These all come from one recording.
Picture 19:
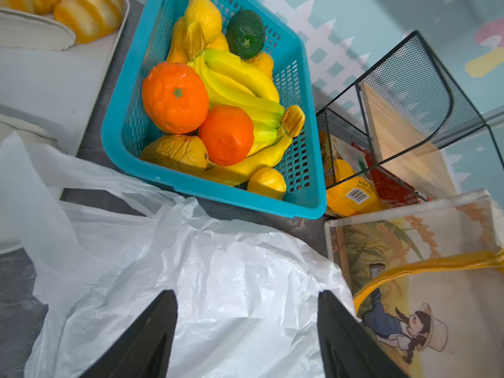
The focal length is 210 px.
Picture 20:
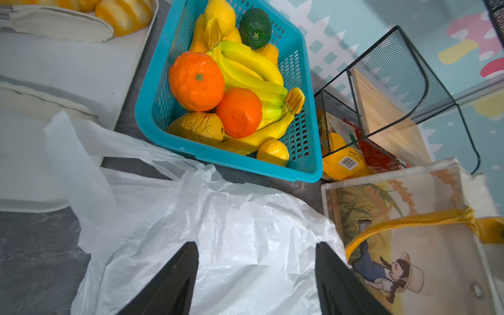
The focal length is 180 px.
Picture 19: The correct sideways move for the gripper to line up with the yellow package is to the right.
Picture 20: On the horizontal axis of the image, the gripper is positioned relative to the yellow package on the left.
